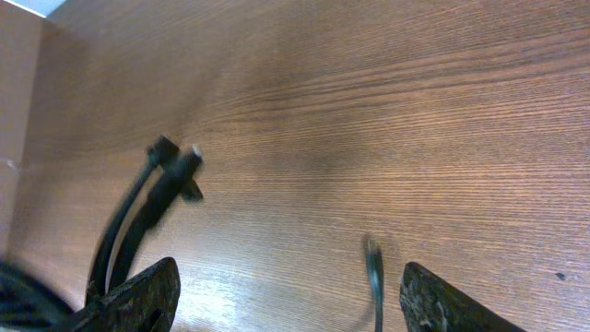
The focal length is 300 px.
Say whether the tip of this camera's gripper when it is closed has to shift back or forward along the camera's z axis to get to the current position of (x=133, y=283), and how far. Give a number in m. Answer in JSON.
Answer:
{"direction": "back", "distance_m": 0.022}

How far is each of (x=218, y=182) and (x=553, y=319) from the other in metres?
0.32

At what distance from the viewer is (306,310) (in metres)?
0.28

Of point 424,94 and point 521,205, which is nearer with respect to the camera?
point 521,205

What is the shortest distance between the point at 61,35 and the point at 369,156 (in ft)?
2.84

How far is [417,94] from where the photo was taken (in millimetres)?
252

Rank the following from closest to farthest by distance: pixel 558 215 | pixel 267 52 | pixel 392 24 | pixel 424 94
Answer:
pixel 558 215
pixel 424 94
pixel 392 24
pixel 267 52

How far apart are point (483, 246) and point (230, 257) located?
24.9cm

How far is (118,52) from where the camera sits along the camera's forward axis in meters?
0.56

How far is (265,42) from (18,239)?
2.560 feet

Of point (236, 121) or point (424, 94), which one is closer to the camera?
point (424, 94)

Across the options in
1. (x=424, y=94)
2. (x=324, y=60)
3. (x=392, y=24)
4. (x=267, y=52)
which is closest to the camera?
(x=424, y=94)

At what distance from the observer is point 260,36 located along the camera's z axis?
36.3 cm

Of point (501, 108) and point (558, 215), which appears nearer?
point (558, 215)

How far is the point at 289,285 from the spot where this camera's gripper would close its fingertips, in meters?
0.22

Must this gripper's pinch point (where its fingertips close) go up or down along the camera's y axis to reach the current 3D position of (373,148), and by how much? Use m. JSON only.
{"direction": "up", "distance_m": 0.051}

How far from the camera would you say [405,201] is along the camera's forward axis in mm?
246

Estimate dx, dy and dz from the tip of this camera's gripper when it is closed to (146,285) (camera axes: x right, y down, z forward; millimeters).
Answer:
(-36, -5, -21)

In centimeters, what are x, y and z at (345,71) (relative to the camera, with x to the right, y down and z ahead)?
(5.2, -9.2, 29.3)

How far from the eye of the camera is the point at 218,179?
1.206 ft

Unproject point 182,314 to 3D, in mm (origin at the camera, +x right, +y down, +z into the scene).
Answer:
(-138, 185, 371)

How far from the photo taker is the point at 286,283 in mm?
296

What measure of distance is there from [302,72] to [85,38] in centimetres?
60.8

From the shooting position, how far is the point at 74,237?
0.56 meters

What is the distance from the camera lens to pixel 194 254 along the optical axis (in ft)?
1.23

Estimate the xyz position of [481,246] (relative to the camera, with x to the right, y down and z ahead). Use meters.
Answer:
(0.136, 0.058, 0.213)

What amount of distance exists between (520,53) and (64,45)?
90.1 centimetres
